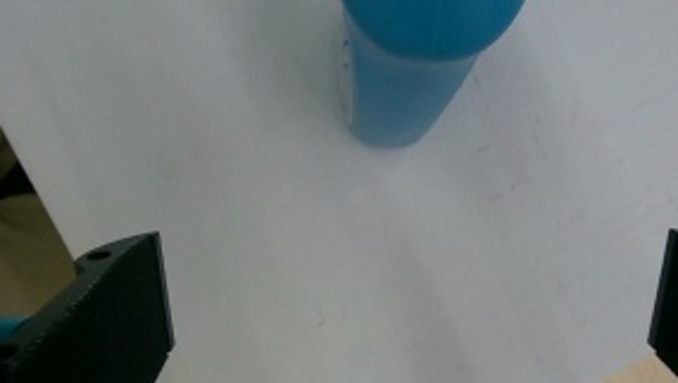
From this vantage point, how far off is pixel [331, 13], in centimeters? 28.6 centimeters
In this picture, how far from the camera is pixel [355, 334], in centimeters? 27.7 centimeters
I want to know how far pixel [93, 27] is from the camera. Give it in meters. 0.287 meters
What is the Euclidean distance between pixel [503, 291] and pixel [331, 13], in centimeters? 17.8 centimeters
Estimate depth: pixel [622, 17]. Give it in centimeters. 28.5 centimeters
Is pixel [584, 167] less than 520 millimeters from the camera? yep
